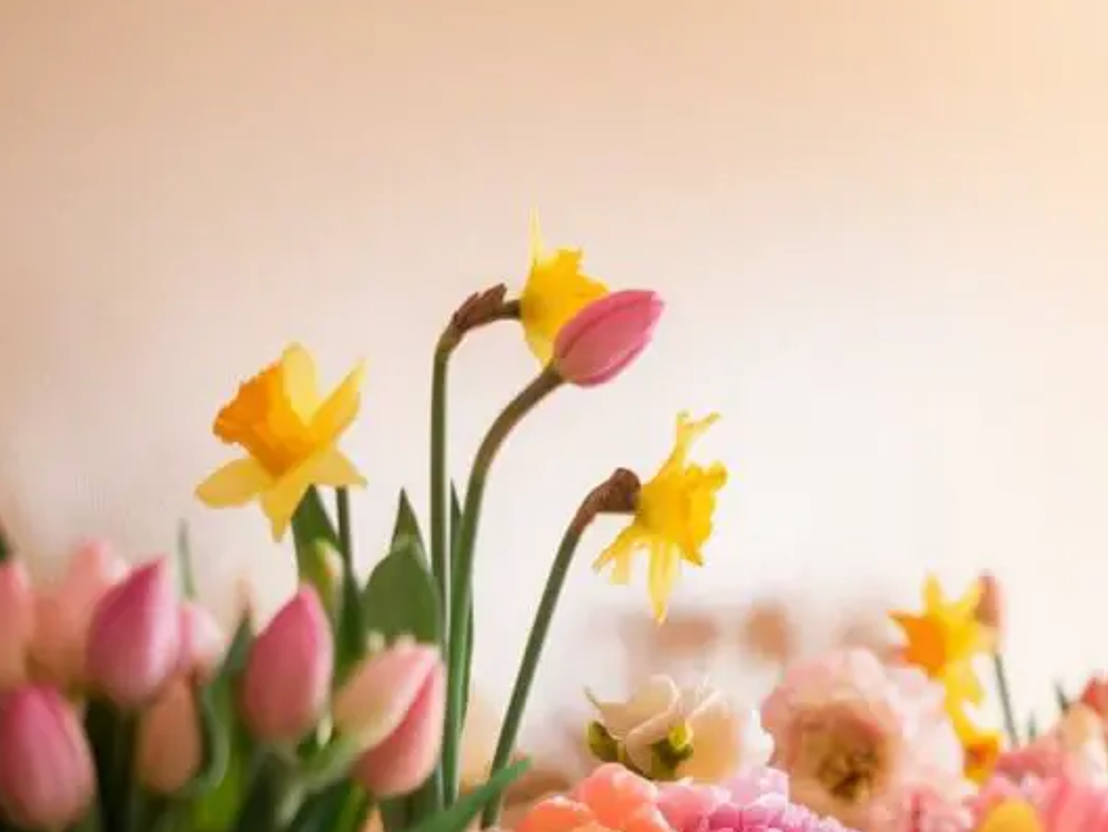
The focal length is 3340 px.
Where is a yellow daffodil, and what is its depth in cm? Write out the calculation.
Pixel: (671, 518)
Opposite edges: (654, 610), (713, 416)
Size in pixels = √((713 − 654)² + (610 − 416)²) = 203 px
Actual size ≈ 7.9 cm
Depth = focal length × actual size ÷ size in pixels = 3340 × 7.9 ÷ 203 = 130.0 cm
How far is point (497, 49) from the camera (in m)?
1.429
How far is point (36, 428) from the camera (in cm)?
121.2
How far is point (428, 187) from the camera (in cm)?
138.4
